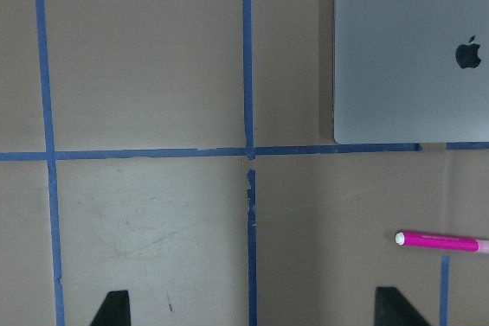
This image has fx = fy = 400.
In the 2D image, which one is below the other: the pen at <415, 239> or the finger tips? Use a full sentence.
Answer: In the 2D image, the finger tips are below the pen at <415, 239>.
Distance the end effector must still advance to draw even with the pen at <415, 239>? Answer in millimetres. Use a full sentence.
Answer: The remaining forward travel before the fingers are even with the pen at <415, 239> is 321 millimetres.
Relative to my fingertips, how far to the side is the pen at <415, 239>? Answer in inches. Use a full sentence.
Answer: To line the gripper up with the pen at <415, 239>, it needs to move 8.8 inches right.
